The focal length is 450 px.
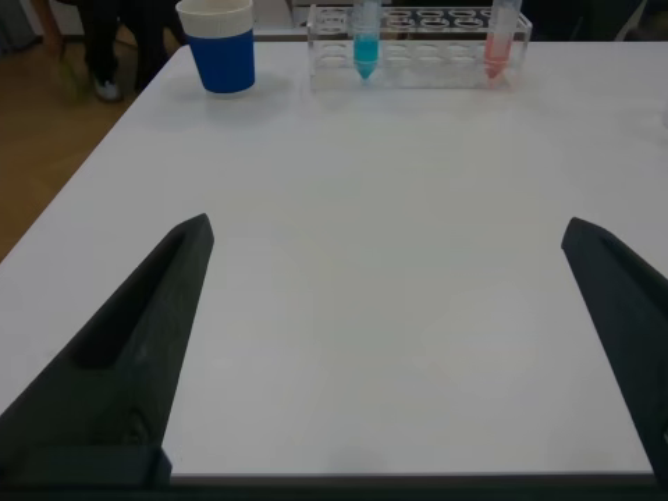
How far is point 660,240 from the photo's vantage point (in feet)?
1.043

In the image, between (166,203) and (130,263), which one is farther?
(166,203)

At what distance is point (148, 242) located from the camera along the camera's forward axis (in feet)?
1.097

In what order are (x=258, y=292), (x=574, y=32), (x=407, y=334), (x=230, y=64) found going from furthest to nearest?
(x=574, y=32) > (x=230, y=64) > (x=258, y=292) > (x=407, y=334)

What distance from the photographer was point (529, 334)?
0.862ft

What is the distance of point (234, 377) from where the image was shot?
0.821 ft

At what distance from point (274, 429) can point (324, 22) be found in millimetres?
439

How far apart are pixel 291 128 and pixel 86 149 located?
1.714 meters

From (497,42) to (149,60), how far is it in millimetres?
1958

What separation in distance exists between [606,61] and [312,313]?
54.1 cm

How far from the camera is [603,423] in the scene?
22.2cm

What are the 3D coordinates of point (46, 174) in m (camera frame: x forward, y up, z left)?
(1.719, 0.285, 1.077)

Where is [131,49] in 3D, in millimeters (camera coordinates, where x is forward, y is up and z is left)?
(2565, 1136, 1141)

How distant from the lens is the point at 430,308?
0.919ft

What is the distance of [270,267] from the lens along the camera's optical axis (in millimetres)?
311

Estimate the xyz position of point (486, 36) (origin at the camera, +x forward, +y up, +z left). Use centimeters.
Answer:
(49.7, 24.1, -17.2)

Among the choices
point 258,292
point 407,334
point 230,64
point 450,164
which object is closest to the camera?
point 407,334

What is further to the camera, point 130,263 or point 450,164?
point 450,164

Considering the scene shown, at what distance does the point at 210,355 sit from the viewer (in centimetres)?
26.2

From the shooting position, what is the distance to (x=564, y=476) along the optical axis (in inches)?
8.08

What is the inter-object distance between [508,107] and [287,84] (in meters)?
0.253

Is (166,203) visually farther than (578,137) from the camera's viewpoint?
No

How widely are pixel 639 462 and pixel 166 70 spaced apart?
0.605 meters
